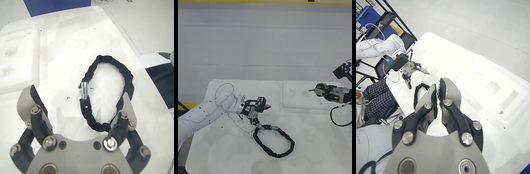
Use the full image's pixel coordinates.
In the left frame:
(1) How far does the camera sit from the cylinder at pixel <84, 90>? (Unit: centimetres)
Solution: 22.9 cm
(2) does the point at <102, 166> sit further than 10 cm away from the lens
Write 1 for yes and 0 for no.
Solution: 0
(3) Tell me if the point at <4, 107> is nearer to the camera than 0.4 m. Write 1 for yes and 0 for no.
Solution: 1
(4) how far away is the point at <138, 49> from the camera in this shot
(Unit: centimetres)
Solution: 120.0 cm
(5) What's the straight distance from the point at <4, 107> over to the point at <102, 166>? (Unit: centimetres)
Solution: 32.0 cm
